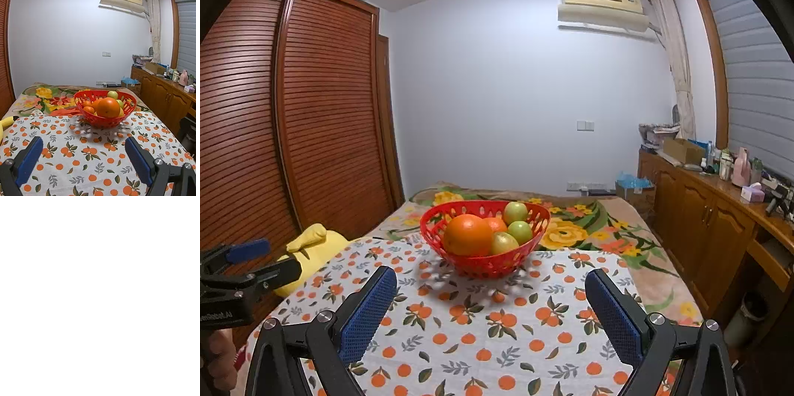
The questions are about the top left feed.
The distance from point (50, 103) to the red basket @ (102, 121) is 0.90 m.
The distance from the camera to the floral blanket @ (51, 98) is 1.22 m.
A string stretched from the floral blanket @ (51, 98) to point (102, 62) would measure 1.40 m.
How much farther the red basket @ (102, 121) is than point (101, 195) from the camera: 0.17 m.
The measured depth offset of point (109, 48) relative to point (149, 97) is 0.30 m.
